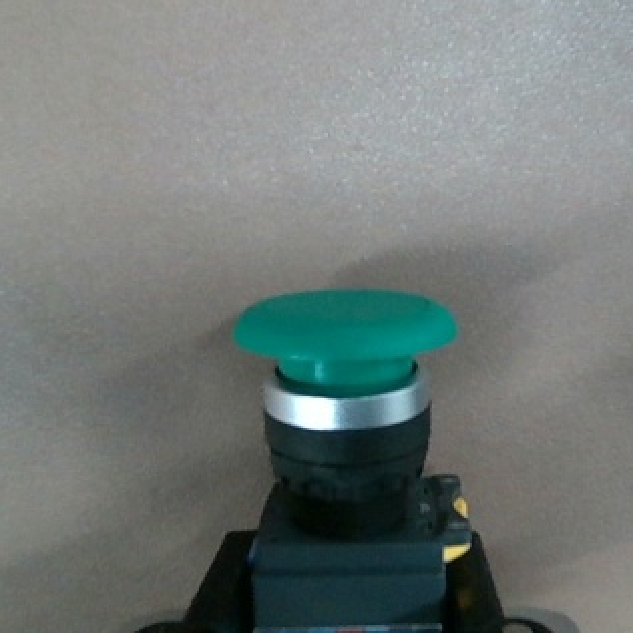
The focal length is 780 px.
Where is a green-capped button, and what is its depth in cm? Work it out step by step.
Position in the image: (340, 340)
Edges: (238, 342), (449, 342)
Size in pixels = 449 − 238 = 211 px
True size ≈ 3.4 cm
Depth = focal length × true size / size in pixels = 780 × 3.4 / 211 = 12.6 cm
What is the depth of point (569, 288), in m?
0.160
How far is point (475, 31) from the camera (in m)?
0.152
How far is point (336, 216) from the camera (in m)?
0.156
